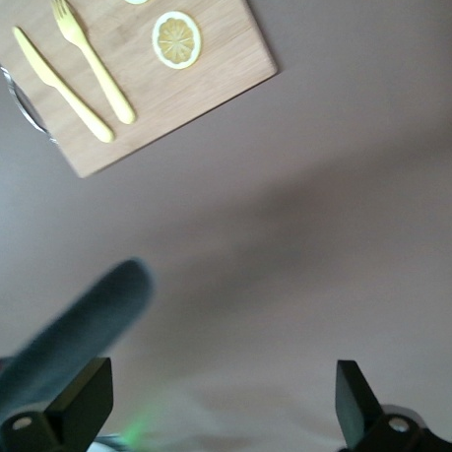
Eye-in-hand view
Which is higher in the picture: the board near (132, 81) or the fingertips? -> The board near (132, 81) is higher in the picture.
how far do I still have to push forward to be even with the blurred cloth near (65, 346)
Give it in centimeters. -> The remaining forward travel before the fingers are even with the blurred cloth near (65, 346) is 13.3 centimeters.
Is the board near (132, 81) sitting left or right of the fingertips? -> Relative to the gripper, the board near (132, 81) is on the left.
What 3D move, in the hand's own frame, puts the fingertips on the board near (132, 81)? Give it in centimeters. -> In the end effector's own frame, reaching the board near (132, 81) takes a move of 13.7 centimeters to the left, 20.6 centimeters up and 33.5 centimeters forward.
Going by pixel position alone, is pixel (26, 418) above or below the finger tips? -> In the 2D image, pixel (26, 418) is below the finger tips.
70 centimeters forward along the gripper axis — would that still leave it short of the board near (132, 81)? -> no
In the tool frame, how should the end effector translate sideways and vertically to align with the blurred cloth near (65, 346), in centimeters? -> The in-plane displacement from the gripper axis to the blurred cloth near (65, 346) amounts to 13.7 centimeters to the left and 4.9 centimeters down.
